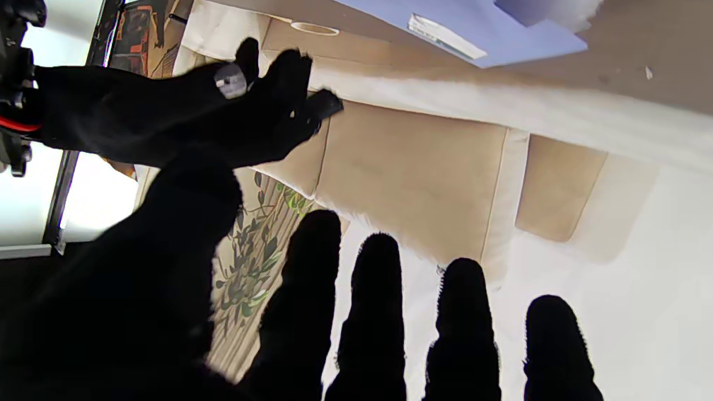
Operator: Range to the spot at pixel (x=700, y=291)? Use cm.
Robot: 34.9 cm
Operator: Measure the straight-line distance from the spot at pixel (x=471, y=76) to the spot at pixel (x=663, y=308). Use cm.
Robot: 36.9 cm
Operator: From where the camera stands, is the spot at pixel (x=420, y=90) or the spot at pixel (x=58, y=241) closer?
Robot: the spot at pixel (x=420, y=90)
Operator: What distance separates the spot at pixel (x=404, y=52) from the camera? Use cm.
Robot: 65.6 cm
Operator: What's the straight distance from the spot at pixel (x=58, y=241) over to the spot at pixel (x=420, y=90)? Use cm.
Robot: 374.6 cm
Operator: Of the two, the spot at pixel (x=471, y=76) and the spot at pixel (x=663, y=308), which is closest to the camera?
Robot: the spot at pixel (x=663, y=308)
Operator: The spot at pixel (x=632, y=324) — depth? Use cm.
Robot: 37.6 cm
